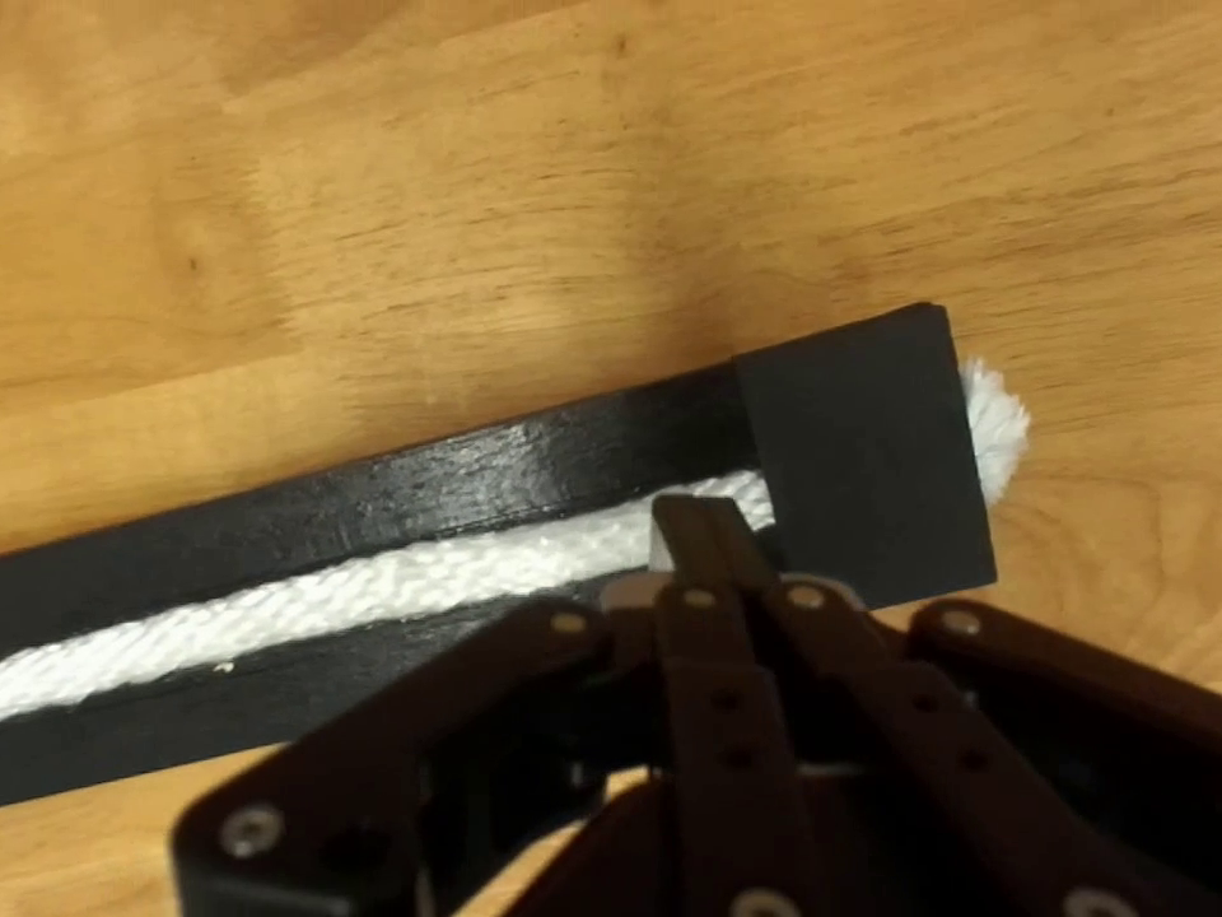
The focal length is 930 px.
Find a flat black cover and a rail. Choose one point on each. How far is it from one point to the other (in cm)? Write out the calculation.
Flat black cover: at (867, 460), depth ≈ 22.5 cm
Rail: at (479, 471), depth ≈ 23.5 cm
Difference in the image plane ≈ 9.4 cm
Depth difference = 23.5 - 22.5 = 1.0 cm
Total distance = √(difference in the image plane² + depth difference²) = √(9.4² + 1.0²) = 9.5 cm
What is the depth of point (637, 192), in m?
0.271
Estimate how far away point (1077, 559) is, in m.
0.277
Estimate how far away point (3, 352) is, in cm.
29.8
